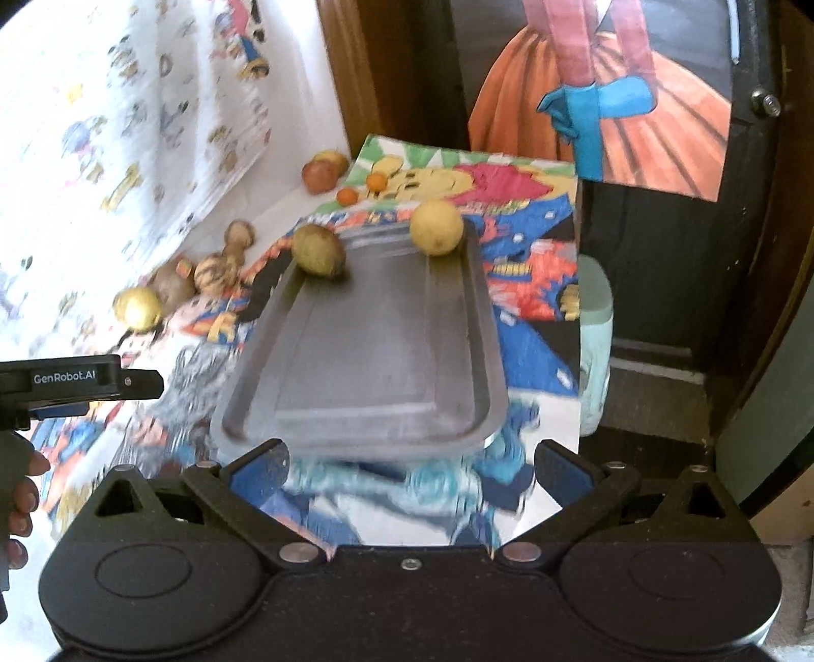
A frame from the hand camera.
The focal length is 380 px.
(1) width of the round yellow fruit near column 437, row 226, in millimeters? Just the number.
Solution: 54
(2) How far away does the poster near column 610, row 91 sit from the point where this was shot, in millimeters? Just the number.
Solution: 560
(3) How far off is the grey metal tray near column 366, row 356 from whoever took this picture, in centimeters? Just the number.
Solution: 29.3
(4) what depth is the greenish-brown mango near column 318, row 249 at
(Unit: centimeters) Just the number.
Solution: 36.5
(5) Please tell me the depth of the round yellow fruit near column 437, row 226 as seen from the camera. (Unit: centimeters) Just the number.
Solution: 35.0
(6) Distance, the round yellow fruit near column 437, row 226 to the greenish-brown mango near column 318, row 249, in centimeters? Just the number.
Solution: 12.0
